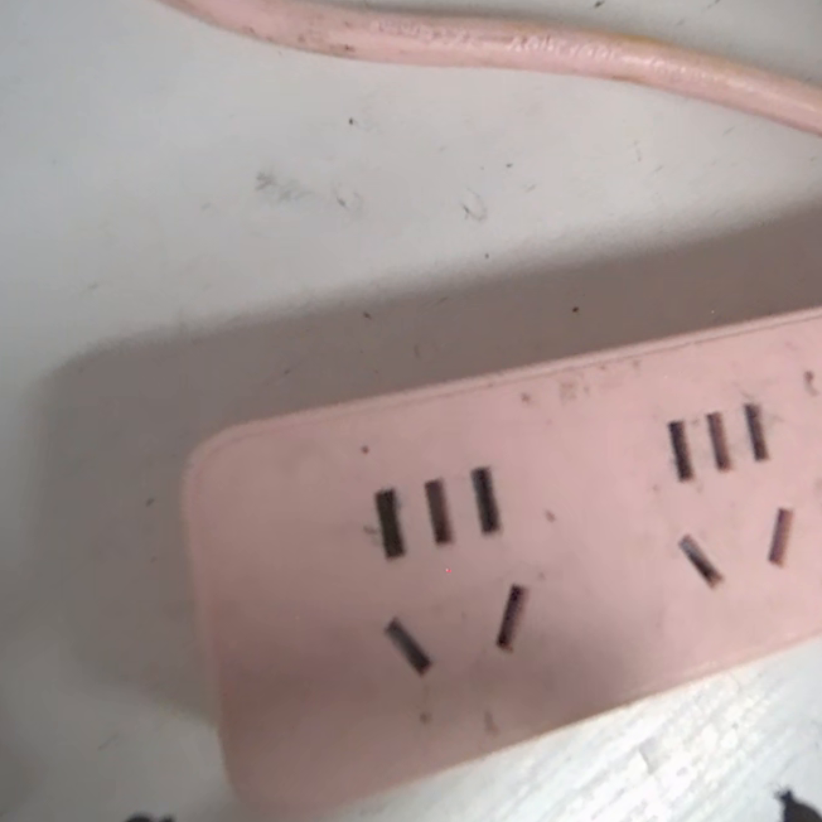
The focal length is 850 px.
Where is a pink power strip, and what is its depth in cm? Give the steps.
Position in the image: (482, 559)
Opposite edges: (671, 340), (775, 650)
Span in pixels = sqrt((775 - 671)**2 + (650 - 340)**2) = 327 px
Real span ~ 4.3 cm
Distance = focal length * real span / span in pixels = 850 * 4.3 / 327 = 11.2 cm
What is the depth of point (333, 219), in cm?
13.2
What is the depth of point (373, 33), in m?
0.131
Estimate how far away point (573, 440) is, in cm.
11.2
